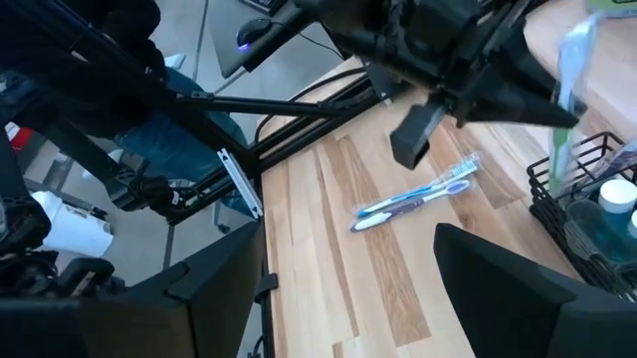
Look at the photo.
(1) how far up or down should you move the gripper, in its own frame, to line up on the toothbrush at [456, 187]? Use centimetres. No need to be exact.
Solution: Go 11 centimetres down.
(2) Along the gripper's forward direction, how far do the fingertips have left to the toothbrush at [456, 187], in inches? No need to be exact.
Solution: 12 inches from the fingertips.
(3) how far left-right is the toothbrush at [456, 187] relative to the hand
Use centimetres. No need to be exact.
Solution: 18 centimetres to the right.
